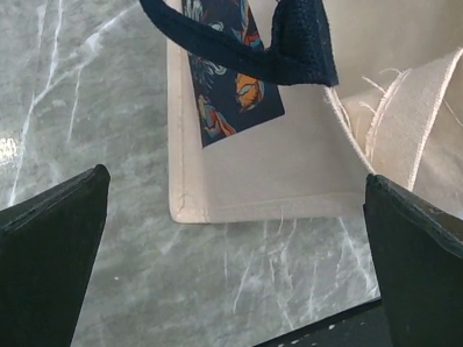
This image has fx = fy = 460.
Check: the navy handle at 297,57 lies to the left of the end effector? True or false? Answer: false
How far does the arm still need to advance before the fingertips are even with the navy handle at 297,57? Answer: 1.5 in
